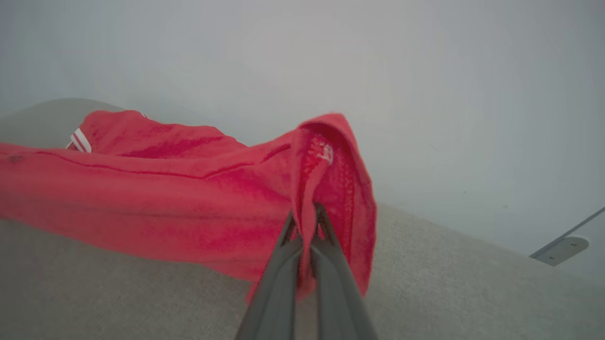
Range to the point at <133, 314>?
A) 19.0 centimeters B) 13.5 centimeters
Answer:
A) 19.0 centimeters
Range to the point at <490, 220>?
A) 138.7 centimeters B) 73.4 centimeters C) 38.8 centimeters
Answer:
C) 38.8 centimeters
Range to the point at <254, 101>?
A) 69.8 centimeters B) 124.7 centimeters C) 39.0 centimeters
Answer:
C) 39.0 centimeters
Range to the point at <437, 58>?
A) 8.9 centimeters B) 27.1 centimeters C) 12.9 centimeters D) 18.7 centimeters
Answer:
B) 27.1 centimeters
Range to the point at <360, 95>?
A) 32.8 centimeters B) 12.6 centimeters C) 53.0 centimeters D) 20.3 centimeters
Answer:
A) 32.8 centimeters
